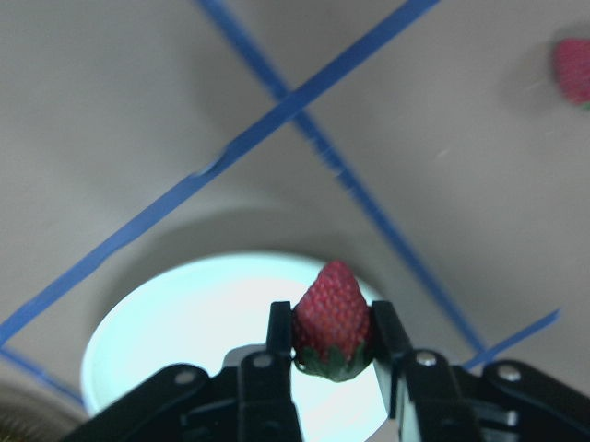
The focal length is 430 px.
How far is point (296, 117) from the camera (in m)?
0.219
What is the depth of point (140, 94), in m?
0.204
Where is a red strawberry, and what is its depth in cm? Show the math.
Location: (333, 313)
Edge pixels: (330, 263), (333, 379)
Span in the image = sqrt((333 - 330)**2 + (379 - 263)**2) = 116 px
Physical span ~ 4.0 cm
Depth = focal length * physical span / span in the image = 430 * 4.0 / 116 = 14.8 cm
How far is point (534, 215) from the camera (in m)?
0.266
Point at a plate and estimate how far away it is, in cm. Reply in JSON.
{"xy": [206, 308], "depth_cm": 25.6}
